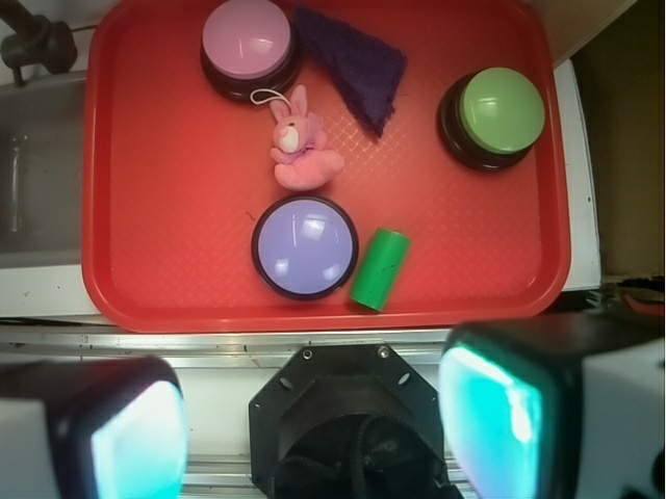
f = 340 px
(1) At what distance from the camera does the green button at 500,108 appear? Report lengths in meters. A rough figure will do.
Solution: Its depth is about 0.26 m.
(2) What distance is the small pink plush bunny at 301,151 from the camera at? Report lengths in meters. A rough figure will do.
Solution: Depth: 0.25 m.
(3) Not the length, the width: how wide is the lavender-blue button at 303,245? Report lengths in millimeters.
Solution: roughly 80 mm
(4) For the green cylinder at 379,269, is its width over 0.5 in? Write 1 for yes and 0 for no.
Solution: 1
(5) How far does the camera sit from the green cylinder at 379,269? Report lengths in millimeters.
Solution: 262 mm, roughly.
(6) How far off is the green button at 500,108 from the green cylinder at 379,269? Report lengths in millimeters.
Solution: Estimated: 157 mm.
